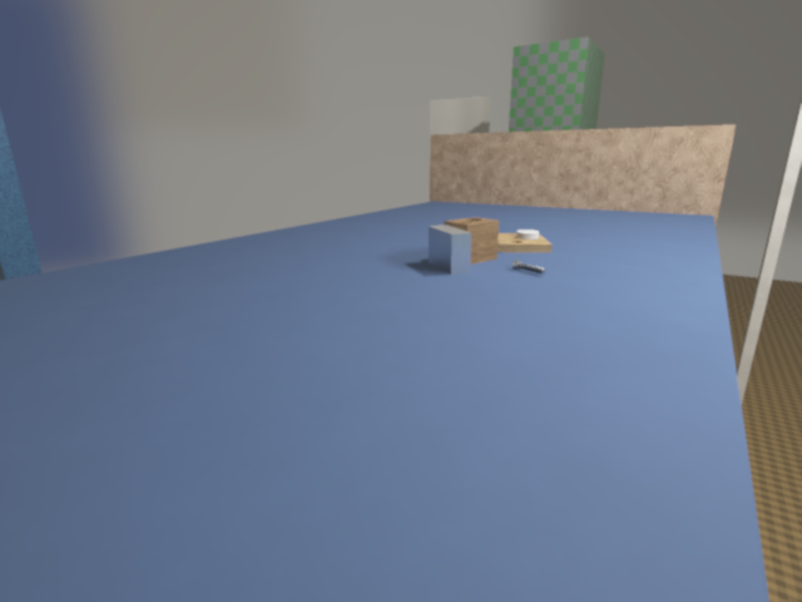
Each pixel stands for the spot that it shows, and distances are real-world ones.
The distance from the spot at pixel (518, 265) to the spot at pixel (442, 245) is 13.0 centimetres.
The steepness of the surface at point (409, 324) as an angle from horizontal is 0°.
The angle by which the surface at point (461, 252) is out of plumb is 0°.
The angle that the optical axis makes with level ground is 18°.
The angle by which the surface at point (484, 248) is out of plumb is 0°.
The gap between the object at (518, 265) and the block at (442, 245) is 7.6 centimetres.
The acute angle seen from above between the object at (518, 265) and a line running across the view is 56°.
